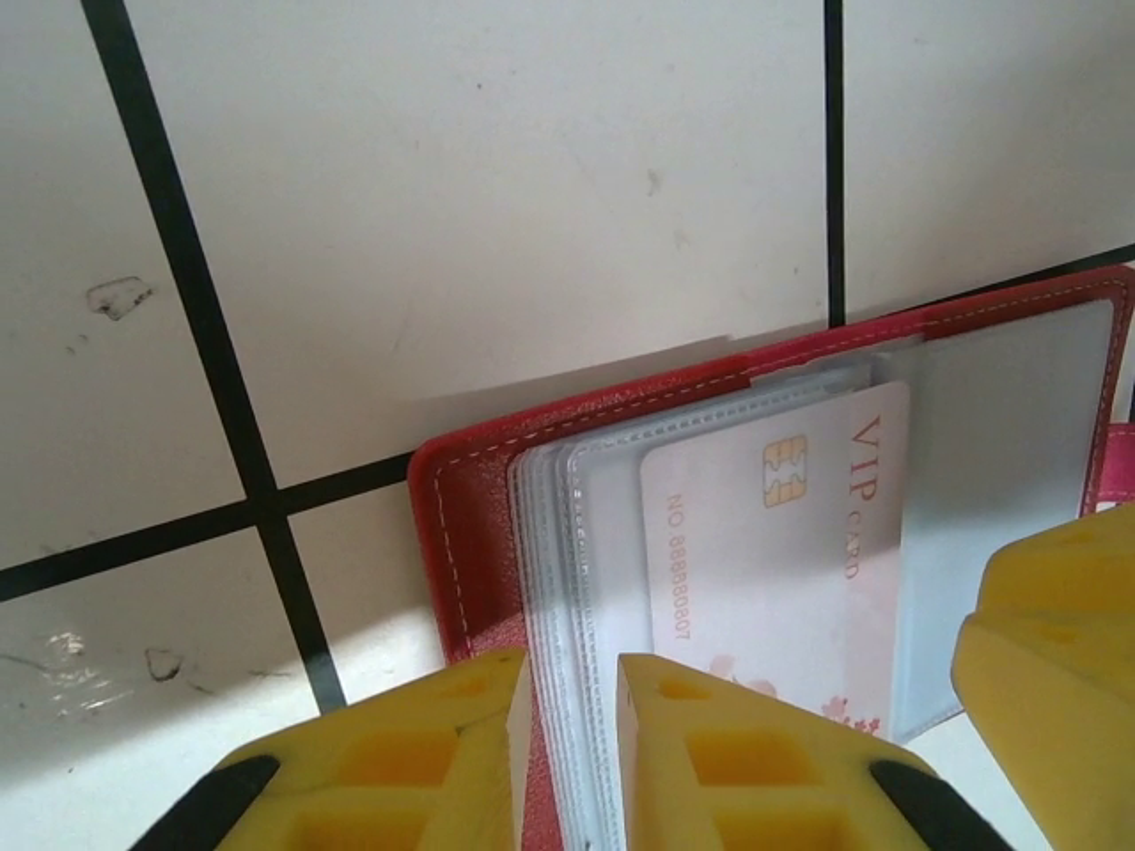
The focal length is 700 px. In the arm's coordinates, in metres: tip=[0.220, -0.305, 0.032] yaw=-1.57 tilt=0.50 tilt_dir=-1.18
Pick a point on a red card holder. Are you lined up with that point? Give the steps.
Red card holder: at (458, 474)
Spot straight below the gripper: (535, 637)
Offset right in the image ≈ -0.010 m
Offset up in the image ≈ 0.026 m
Image right, in the arm's axes = (cos(yaw), sin(yaw)) = (cos(-1.57), sin(-1.57)) = (0.001, -1.000)
Image up, in the arm's axes = (-sin(yaw), cos(yaw)) = (1.000, 0.001)
Move = offset right × image right + offset up × image up = -0.010 × (0.001, -1.000) + 0.026 × (1.000, 0.001) = (0.026, 0.010) m
New position = tip + move = (0.220, -0.305) + (0.026, 0.010) = (0.246, -0.295) m
Distance to move = √(0.026² + 0.010²) = 0.028 m
Lined up (within 0.02 m)? 0.028 ≥ 0.02, so no
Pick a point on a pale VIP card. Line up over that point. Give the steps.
Pale VIP card: at (770, 515)
Spot straight below the gripper: (535, 637)
Offset right in the image ≈ 0.041 m
Offset up in the image ≈ 0.013 m
Image right, in the arm's axes = (cos(yaw), sin(yaw)) = (cos(-1.57), sin(-1.57)) = (0.001, -1.000)
Image up, in the arm's axes = (-sin(yaw), cos(yaw)) = (1.000, 0.001)
Move = offset right × image right + offset up × image up = 0.041 × (0.001, -1.000) + 0.013 × (1.000, 0.001) = (0.013, -0.041) m
New position = tip + move = (0.220, -0.305) + (0.013, -0.041) = (0.233, -0.346) m
Distance to move = √(0.013² + (-0.041)²) = 0.043 m
Already lined up (within 0.02 m)? 0.043 ≥ 0.02, so no
